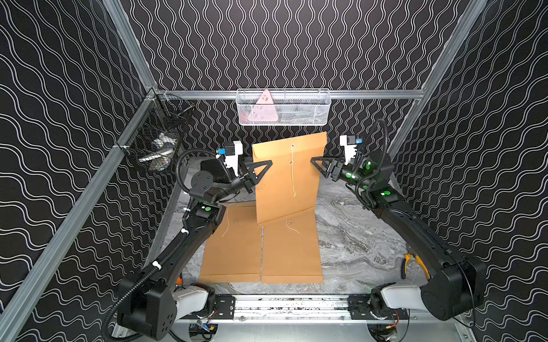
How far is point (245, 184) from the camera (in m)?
0.576
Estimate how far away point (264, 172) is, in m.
0.624
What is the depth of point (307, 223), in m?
0.962
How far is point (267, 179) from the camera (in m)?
0.648
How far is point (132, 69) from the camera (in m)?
0.834
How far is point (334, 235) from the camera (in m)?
0.936
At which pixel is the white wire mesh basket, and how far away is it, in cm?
(314, 107), 86.1 cm
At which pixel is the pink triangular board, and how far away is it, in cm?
(264, 110), 88.0 cm
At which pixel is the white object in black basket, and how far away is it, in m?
(163, 146), 0.880 m
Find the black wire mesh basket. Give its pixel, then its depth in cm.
(153, 143), 85.2 cm
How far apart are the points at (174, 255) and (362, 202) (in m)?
0.493
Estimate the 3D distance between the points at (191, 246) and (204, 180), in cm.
19.7
